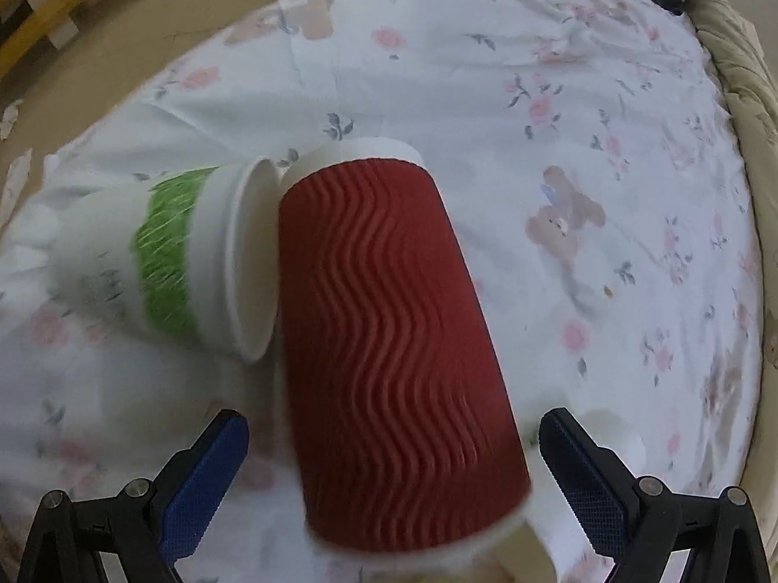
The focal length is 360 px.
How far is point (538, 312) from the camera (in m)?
0.180
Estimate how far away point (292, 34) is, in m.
0.138
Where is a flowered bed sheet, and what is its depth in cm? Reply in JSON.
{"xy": [523, 72], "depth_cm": 18.0}
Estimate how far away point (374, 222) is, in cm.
9.9
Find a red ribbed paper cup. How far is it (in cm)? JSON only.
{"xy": [391, 355], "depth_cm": 9.1}
